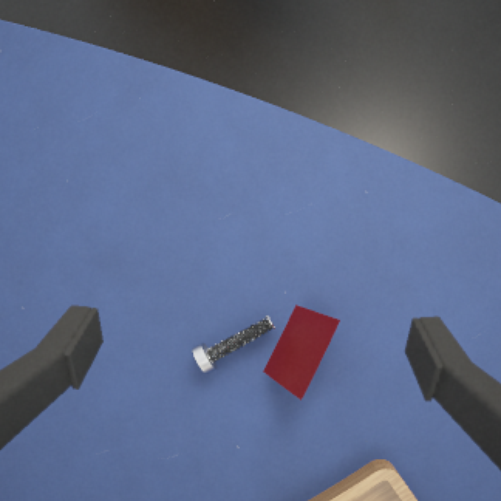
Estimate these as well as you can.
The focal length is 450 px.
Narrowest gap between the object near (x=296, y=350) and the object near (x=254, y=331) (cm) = 1.0
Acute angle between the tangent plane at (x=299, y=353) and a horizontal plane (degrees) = 58
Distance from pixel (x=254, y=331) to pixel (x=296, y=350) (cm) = 3.5
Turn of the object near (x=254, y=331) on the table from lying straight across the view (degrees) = 29
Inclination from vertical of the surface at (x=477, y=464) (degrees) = 90
